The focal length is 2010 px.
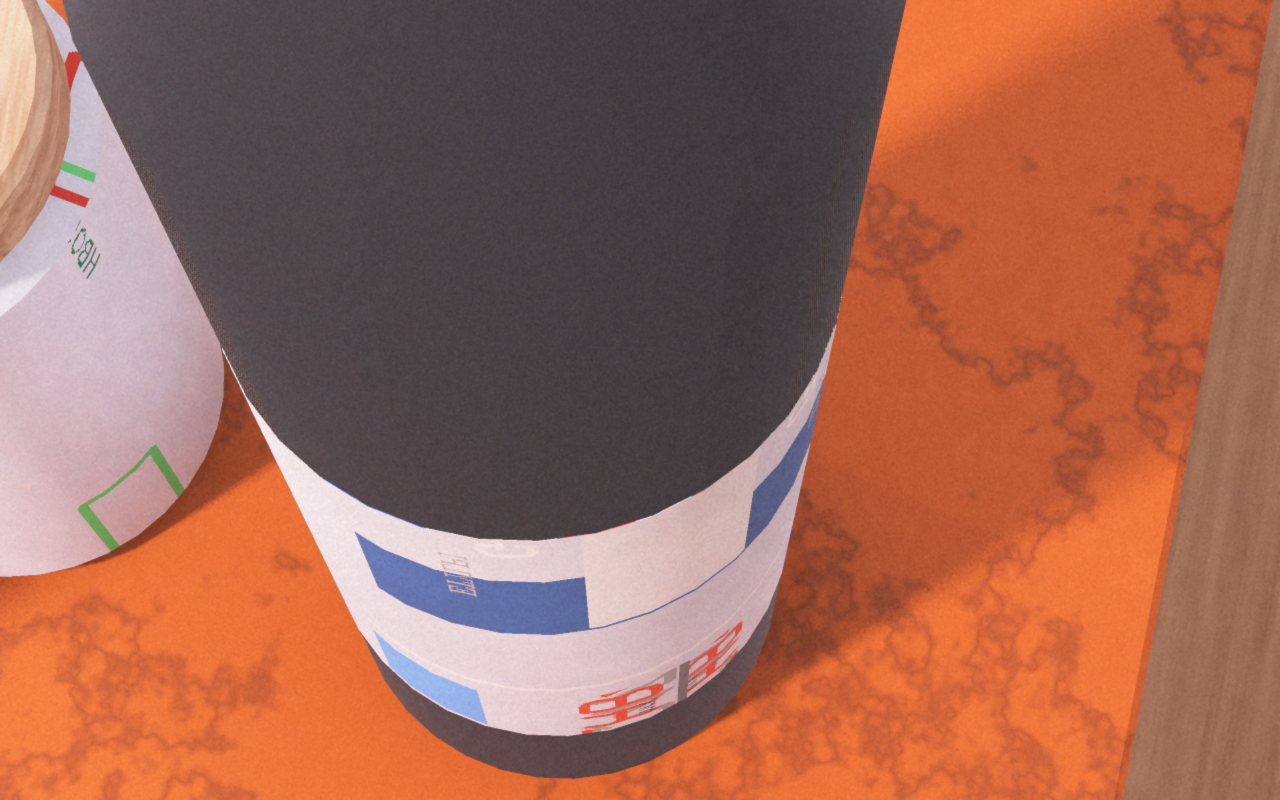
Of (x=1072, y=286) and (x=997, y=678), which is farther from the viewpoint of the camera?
(x=1072, y=286)

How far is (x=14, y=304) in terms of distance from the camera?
1.054ft

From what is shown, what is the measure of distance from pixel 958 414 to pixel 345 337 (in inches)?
9.77

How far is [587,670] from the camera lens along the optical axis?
1.068 feet

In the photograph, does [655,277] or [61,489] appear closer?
[655,277]

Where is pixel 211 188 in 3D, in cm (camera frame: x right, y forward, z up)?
(-4.1, 19.0, 2.0)

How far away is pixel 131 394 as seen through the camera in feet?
1.229

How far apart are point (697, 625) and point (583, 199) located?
153 millimetres

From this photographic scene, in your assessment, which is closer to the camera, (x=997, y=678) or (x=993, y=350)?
(x=997, y=678)

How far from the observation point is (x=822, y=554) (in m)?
0.422

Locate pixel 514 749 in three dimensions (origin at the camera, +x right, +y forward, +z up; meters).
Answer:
(-0.024, 0.383, -0.067)

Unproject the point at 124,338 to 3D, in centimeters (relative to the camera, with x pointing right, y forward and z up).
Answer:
(-9.3, 36.1, 1.1)

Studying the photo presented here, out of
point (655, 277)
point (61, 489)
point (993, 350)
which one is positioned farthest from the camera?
point (993, 350)

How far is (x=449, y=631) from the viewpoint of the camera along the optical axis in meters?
0.309

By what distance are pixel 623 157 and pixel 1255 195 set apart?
1079 millimetres

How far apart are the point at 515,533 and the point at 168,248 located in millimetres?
152

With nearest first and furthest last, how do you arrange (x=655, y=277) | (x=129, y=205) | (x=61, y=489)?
(x=655, y=277) → (x=129, y=205) → (x=61, y=489)

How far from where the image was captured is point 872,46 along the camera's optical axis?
0.196 meters

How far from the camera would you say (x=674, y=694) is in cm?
36.2

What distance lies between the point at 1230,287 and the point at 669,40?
41.36 inches

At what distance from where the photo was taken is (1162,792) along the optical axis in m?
1.060

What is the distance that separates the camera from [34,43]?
1.038 ft

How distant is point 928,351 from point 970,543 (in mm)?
44
